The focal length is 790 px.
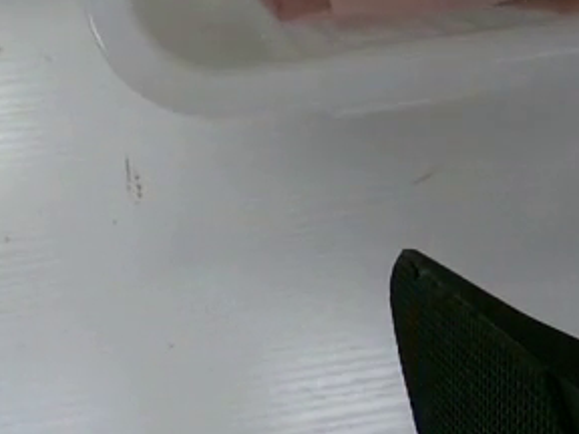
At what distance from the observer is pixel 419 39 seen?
228 mm

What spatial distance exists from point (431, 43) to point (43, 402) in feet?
0.723

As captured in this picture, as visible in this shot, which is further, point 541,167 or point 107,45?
point 541,167

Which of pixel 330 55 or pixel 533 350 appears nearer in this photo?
pixel 533 350

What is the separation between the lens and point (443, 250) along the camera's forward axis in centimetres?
34.6

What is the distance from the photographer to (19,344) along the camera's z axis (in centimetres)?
32.5

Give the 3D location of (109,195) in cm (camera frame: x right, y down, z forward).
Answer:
(-7.4, -0.9, 32.0)

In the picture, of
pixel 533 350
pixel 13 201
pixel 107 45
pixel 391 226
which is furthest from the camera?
pixel 391 226

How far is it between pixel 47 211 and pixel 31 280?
30 millimetres

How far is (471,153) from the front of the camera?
34.0 centimetres

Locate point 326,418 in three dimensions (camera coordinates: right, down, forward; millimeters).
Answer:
(15, 87, 353)

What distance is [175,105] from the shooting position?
0.710 feet

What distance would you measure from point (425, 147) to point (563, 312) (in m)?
0.096

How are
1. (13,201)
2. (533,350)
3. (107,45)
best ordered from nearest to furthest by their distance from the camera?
1. (533,350)
2. (107,45)
3. (13,201)

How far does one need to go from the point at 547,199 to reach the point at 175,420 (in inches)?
7.24

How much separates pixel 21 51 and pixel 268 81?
13.5cm

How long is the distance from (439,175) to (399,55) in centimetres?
12.3

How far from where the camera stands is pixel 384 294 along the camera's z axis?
0.346 m

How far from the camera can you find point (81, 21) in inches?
11.98

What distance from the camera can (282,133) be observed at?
32.6 cm

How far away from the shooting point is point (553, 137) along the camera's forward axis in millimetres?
344

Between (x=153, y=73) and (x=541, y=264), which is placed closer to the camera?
(x=153, y=73)

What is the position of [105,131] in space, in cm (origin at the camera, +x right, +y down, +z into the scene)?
(-7.5, -3.5, 31.4)
